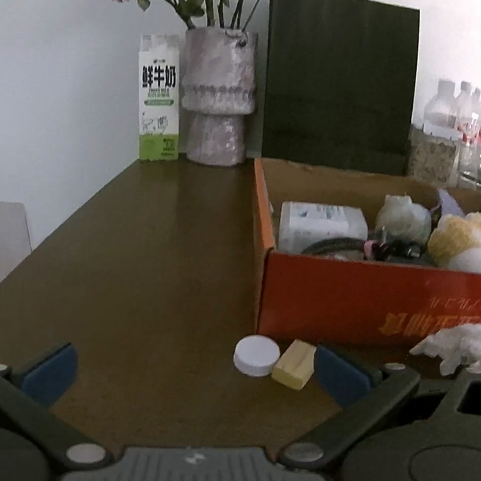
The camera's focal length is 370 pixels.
Which object has less sideways clearance from the picture's left border, the plush toy near [468, 244] or the yellowish block near [292, 370]? The yellowish block
Turn the picture a quarter turn clockwise: would the plush toy near [468, 244] be below or above the white bottle cap near [255, 356]? Below
If this photo were flipped upside down, would the white bottle cap near [255, 356] appear above the plush toy near [468, 244]? Yes
